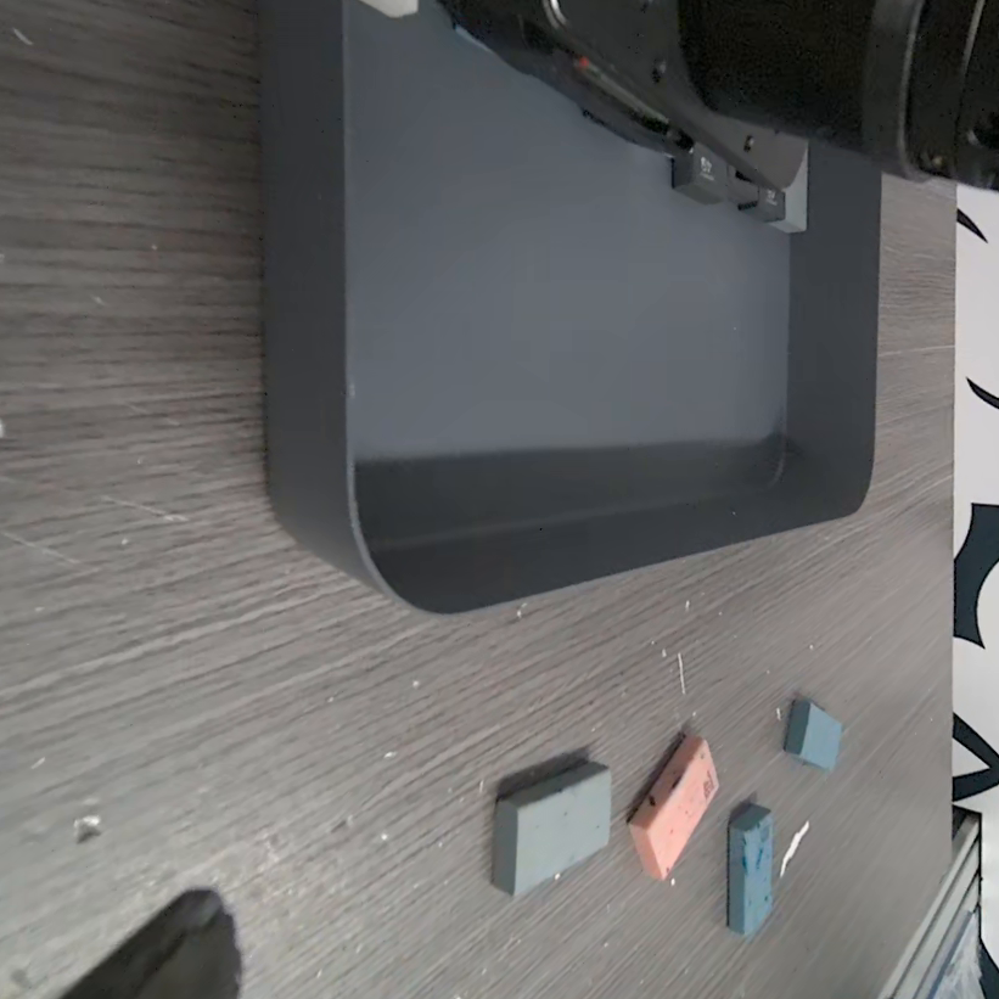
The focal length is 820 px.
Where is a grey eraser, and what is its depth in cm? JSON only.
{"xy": [553, 823], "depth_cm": 25.0}
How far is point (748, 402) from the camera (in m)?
0.357
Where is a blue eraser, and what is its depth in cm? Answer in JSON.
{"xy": [747, 828], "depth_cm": 35.9}
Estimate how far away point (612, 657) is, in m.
0.287
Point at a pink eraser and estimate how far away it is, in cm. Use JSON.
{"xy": [682, 792], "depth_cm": 31.0}
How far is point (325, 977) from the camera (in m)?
0.198
